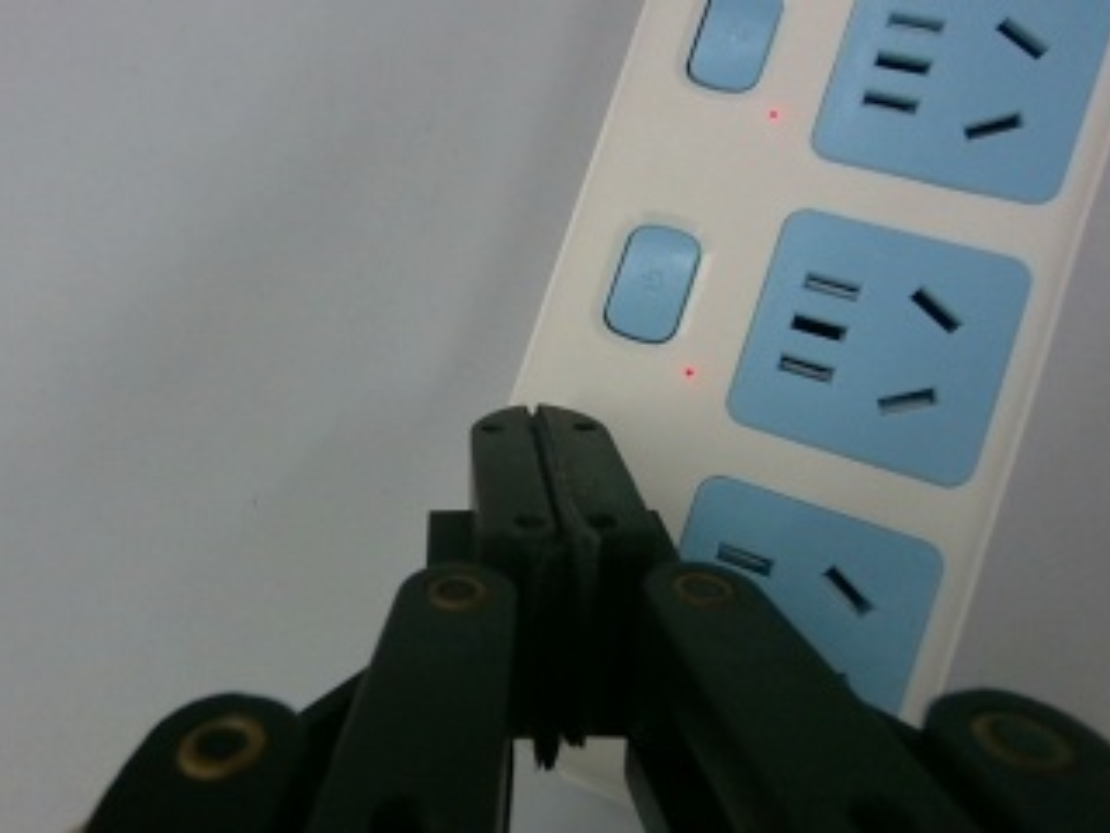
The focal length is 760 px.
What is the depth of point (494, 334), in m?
0.15
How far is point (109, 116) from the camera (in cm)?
18.2
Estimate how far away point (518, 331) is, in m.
0.15
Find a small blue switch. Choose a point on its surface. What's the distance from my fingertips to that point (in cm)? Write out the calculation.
Where the fingertips would meet: pixel (536, 467), depth: about 11.4 cm
Small blue switch: pixel (650, 282), depth: about 11.7 cm
Forward = object depth - fingertip depth = 11.7 - 11.4 = 0.3 cm
Right of the fingertips: about 1.8 cm
Down from the fingertips: about -2.8 cm
Distance = sqrt(forward^2 + right^2 + down^2) = sqrt(0.3^2 + 1.8^2 + (-2.8)^2) = 3.3 cm
